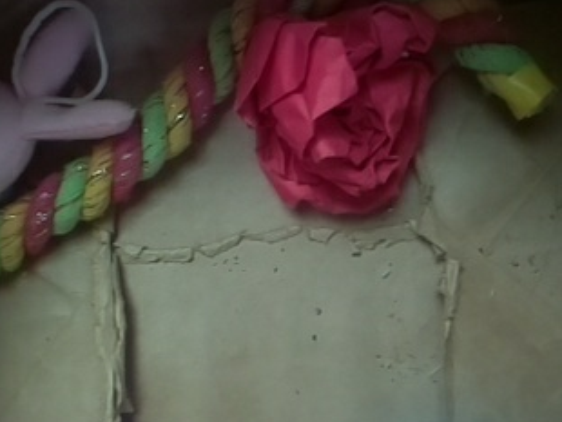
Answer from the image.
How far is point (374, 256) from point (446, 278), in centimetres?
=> Around 2.3 cm, point to point.
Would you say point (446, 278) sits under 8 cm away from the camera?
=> No
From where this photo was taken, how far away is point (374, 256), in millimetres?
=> About 197 mm.
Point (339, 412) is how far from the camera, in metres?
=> Roughly 0.187 m.
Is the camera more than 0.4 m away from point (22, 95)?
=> No
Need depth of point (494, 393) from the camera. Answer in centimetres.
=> The depth is 18.7 cm.
